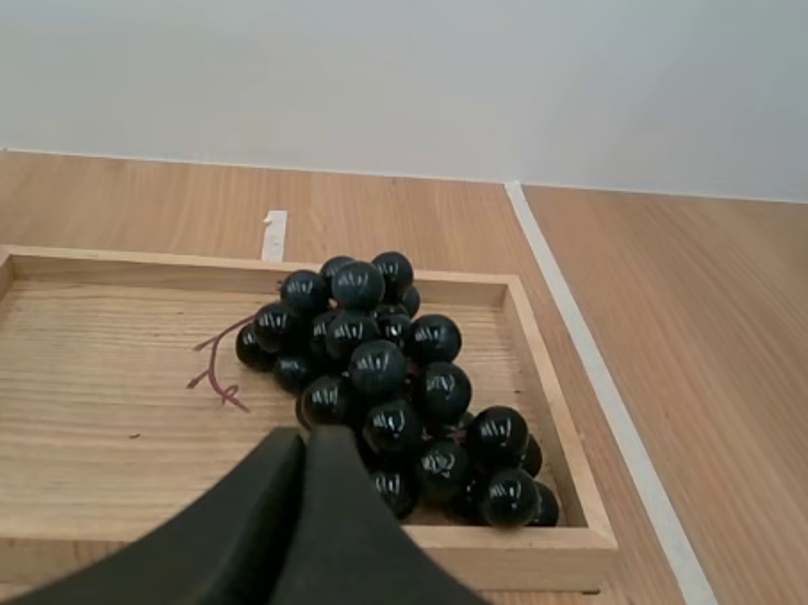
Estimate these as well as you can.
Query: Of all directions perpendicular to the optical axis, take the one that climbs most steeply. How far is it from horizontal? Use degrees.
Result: approximately 53 degrees
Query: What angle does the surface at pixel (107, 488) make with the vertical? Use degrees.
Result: approximately 90 degrees
